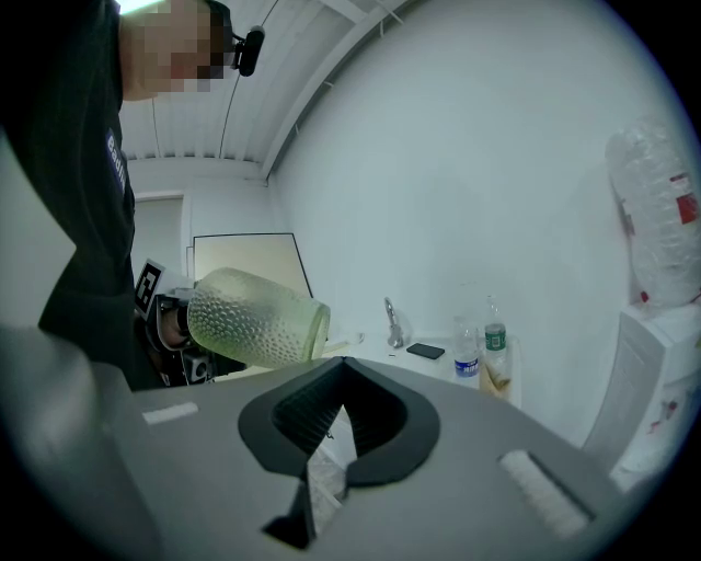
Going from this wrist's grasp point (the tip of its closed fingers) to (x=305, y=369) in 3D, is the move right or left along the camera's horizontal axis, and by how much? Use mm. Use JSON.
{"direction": "left", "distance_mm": 20}

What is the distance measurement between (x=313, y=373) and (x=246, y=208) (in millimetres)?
2117

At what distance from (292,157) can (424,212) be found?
157.1 cm

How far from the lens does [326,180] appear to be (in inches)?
43.81

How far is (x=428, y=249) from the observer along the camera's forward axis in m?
0.66

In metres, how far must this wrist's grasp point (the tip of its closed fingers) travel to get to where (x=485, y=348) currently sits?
0.57

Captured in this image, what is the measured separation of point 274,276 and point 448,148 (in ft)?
4.67

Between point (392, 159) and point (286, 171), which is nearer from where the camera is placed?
point (392, 159)

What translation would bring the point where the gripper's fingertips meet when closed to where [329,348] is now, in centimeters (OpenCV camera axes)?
(-11.7, 39.6, 86.3)

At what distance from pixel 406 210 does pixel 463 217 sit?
0.839ft

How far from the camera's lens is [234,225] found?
152.4 cm

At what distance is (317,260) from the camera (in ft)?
4.37

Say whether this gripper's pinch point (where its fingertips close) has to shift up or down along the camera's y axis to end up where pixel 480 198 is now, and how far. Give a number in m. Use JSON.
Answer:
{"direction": "up", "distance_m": 0.336}

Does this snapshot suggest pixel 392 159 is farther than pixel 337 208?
No

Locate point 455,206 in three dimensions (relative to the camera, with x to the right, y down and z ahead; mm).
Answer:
(413, -273, 552)

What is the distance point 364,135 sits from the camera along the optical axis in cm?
80.4

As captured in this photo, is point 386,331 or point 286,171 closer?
point 386,331

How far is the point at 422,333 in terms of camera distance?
726 mm

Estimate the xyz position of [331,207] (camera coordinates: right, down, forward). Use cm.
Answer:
(-12.6, -48.6, 111.3)

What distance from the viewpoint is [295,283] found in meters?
1.43

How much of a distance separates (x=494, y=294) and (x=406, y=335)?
1.464 ft

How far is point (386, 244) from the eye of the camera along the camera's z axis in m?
0.83

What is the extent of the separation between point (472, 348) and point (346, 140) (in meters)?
1.26

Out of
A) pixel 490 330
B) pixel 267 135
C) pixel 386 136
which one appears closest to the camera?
pixel 490 330

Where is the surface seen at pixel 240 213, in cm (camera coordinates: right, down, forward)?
(-121.7, -71.0, 159.3)

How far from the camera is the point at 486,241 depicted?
0.49 m

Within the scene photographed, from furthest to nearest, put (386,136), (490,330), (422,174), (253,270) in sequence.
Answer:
(253,270), (386,136), (422,174), (490,330)
